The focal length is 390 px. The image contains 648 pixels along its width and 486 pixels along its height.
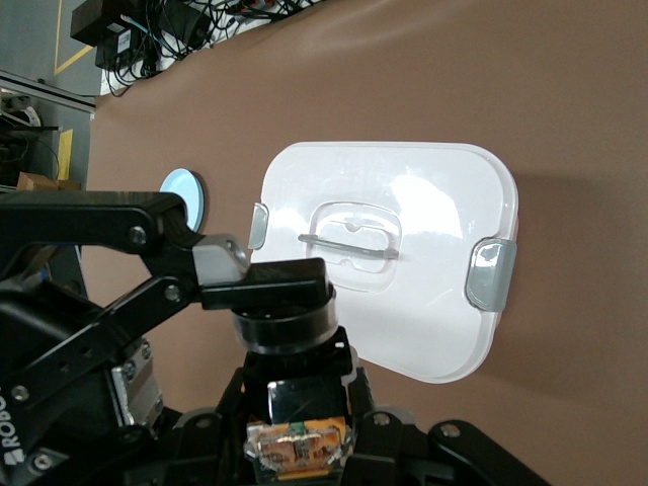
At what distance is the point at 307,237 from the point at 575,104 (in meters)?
0.346

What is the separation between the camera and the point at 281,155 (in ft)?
1.686

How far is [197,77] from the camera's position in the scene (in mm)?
920

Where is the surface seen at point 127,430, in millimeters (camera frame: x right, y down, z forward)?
(-56, 52, 108)

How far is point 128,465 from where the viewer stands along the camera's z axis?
100 mm

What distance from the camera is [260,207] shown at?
0.527m

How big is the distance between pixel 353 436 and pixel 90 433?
0.083m

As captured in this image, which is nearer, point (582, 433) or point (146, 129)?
point (582, 433)

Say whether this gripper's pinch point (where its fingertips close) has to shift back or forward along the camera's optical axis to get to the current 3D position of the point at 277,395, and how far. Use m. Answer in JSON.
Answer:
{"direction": "back", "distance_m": 0.043}

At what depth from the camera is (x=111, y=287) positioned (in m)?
1.105

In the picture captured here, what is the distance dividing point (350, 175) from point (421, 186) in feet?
0.294

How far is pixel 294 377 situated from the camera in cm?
12.0

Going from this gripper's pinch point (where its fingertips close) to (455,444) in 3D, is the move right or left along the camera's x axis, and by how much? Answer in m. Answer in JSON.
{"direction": "right", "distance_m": 0.044}

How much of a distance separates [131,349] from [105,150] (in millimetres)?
1282

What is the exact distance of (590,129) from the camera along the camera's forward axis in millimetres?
438

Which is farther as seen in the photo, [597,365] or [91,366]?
[597,365]

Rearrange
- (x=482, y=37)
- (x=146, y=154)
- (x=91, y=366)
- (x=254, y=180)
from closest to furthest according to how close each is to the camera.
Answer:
(x=91, y=366) < (x=482, y=37) < (x=254, y=180) < (x=146, y=154)

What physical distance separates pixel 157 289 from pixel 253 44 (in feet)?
2.700

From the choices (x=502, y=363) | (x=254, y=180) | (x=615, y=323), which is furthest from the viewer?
(x=254, y=180)

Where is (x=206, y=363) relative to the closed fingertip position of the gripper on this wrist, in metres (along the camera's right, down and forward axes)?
(-0.243, 0.193, 0.662)

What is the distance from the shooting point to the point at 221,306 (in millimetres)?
114

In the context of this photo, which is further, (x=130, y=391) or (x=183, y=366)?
(x=183, y=366)

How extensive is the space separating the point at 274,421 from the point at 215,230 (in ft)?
2.481

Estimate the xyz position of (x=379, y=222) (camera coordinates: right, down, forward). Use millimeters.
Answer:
(57, -24, 426)

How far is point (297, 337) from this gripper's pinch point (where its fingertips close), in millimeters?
59

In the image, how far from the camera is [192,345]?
856mm

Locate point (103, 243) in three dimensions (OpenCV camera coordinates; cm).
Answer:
(-6.1, 0.0, 10.7)
